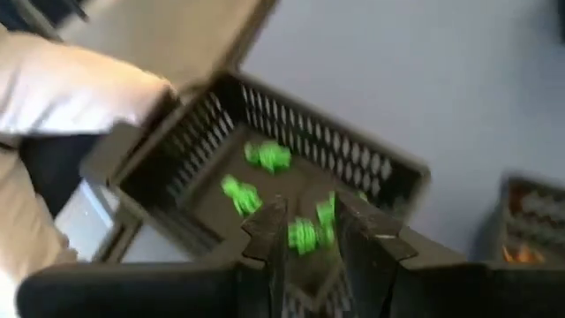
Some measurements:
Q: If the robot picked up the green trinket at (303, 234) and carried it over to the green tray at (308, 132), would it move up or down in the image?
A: Up
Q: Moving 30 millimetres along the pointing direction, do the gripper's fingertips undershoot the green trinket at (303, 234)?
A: Yes
